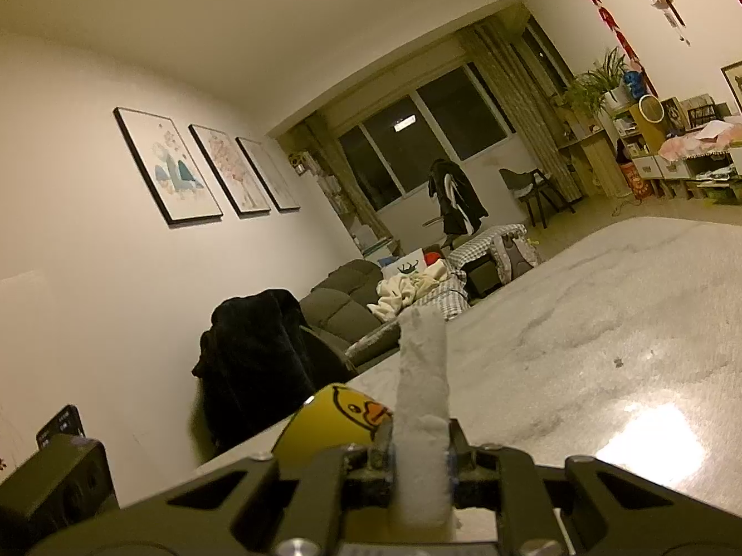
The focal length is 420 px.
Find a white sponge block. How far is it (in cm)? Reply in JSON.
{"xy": [423, 492], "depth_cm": 8.9}
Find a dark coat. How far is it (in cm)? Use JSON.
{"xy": [453, 224], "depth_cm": 347.6}
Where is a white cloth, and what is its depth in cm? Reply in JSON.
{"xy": [398, 291], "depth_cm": 243.5}
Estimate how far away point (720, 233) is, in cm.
29.4
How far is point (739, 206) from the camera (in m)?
1.855
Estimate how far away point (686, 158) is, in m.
2.098
